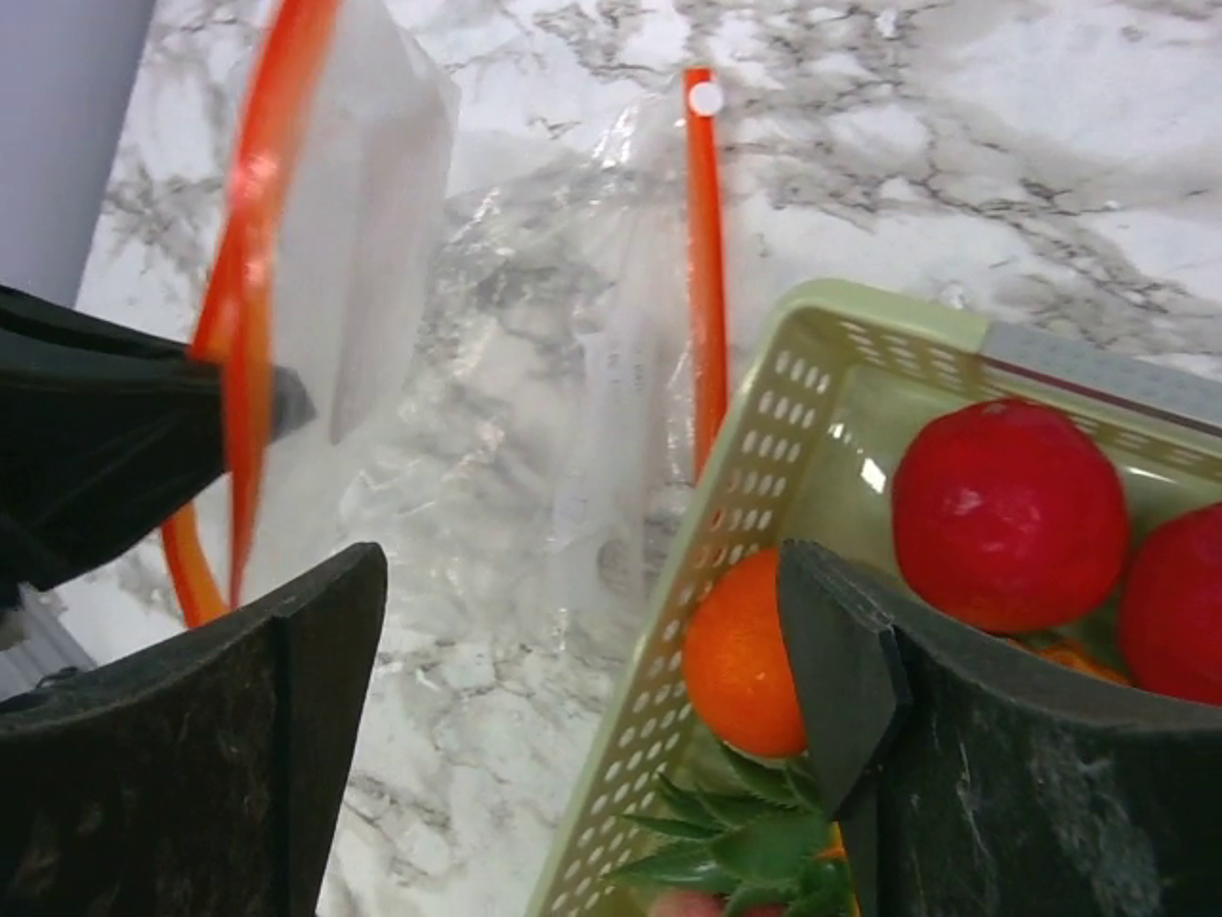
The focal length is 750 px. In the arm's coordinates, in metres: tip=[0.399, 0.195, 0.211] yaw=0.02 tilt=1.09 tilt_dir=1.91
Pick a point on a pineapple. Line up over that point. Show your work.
Pineapple: at (757, 845)
Spot straight below the gripper: (823, 551)
Offset right in the image ≈ -0.009 m
Offset up in the image ≈ -0.099 m
Image right, in the arm's axes = (cos(yaw), sin(yaw)) = (cos(0.02), sin(0.02)) = (1.000, 0.020)
Image up, in the arm's axes = (-sin(yaw), cos(yaw)) = (-0.020, 1.000)
Move = offset right × image right + offset up × image up = -0.009 × (1.000, 0.020) + (-0.099) × (-0.020, 1.000) = (-0.007, -0.099) m
Target = tip + move = (0.399, 0.195) + (-0.007, -0.099) = (0.392, 0.096) m
Length of the move = √((-0.007)² + (-0.099)²) = 0.099 m
Lined up before moving (within 0.02 m)? 0.099 ≥ 0.02, so no
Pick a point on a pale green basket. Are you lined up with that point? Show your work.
Pale green basket: at (875, 381)
Spot straight below the gripper: (823, 551)
Offset right in the image ≈ 0.025 m
Offset up in the image ≈ 0.070 m
Image right, in the arm's axes = (cos(yaw), sin(yaw)) = (cos(0.02), sin(0.02)) = (1.000, 0.020)
Image up, in the arm's axes = (-sin(yaw), cos(yaw)) = (-0.020, 1.000)
Move = offset right × image right + offset up × image up = 0.025 × (1.000, 0.020) + 0.070 × (-0.020, 1.000) = (0.024, 0.071) m
Target = tip + move = (0.399, 0.195) + (0.024, 0.071) = (0.423, 0.266) m
Length of the move = √(0.024² + 0.071²) = 0.075 m
Lined up (within 0.02 m)? 0.075 ≥ 0.02, so no
